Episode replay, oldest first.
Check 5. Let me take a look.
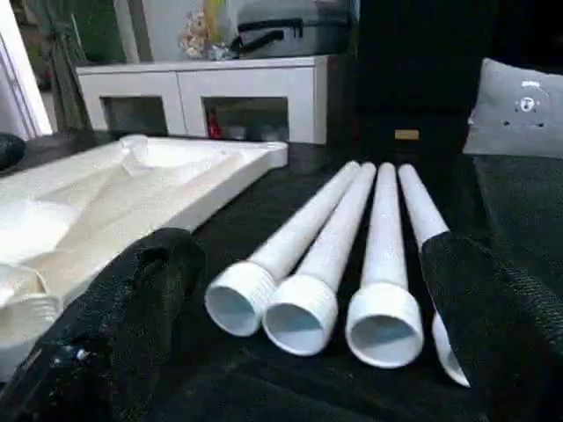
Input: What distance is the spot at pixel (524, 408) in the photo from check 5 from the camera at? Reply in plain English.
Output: It's roughly 6.2 centimeters from the lens.
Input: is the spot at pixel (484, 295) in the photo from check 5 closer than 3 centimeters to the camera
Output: No.
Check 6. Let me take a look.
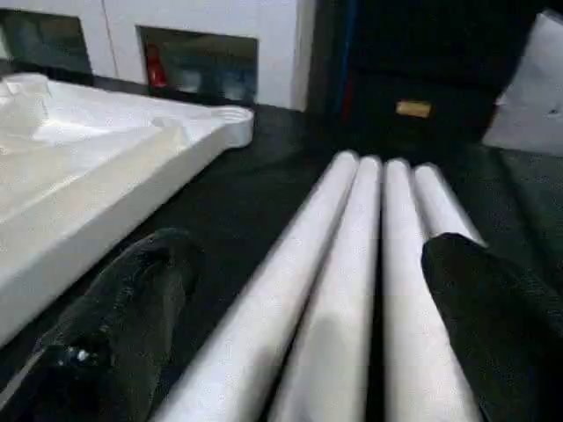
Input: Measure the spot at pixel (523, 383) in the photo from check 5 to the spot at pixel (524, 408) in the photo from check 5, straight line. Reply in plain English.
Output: My estimate is 0.5 centimeters.
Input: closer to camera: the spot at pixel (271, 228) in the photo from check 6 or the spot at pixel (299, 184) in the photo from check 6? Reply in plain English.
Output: The spot at pixel (271, 228) in the photo from check 6 is closer.
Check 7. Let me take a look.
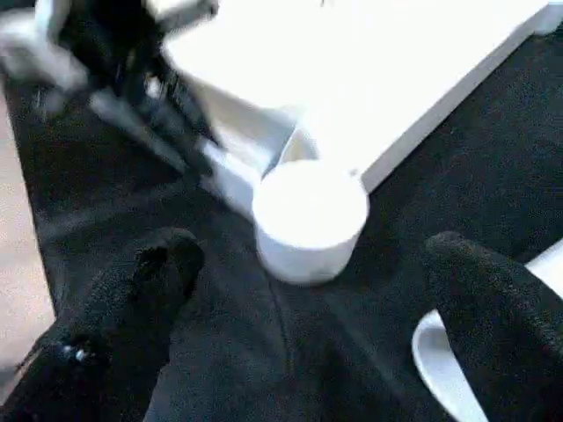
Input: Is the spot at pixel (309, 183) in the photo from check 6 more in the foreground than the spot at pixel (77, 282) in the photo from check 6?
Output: No.
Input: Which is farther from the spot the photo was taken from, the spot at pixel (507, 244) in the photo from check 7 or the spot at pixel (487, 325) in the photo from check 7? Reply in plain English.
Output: The spot at pixel (507, 244) in the photo from check 7, I'd say.
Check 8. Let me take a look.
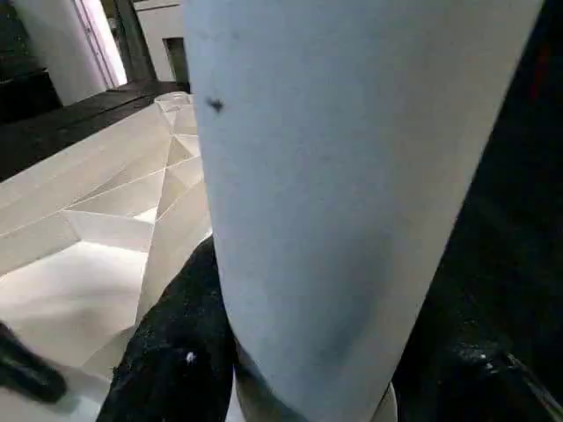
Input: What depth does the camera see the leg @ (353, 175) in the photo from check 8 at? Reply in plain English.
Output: I'd estimate 4.4 centimeters.
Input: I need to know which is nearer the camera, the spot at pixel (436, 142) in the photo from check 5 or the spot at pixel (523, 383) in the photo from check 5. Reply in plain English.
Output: Pretty sure it's the spot at pixel (523, 383) in the photo from check 5.
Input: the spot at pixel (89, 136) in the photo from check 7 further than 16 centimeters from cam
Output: Yes.
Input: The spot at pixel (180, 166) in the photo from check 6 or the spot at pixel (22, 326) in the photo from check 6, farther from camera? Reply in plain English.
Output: It would be the spot at pixel (180, 166) in the photo from check 6.
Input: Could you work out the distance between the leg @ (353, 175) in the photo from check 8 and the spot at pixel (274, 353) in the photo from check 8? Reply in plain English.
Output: 4.0 centimeters or so.
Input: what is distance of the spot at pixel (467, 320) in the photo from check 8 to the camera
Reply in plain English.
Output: 7.0 centimeters or so.
